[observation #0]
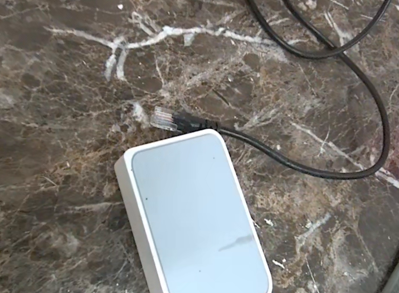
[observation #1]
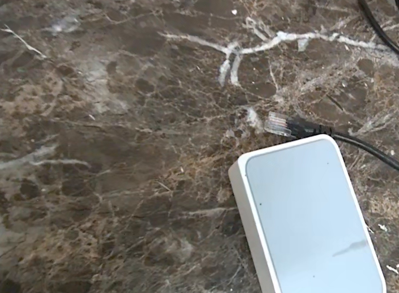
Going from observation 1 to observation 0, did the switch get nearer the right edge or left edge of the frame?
left edge

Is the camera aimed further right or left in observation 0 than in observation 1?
right

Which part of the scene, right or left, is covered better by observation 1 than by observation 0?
left

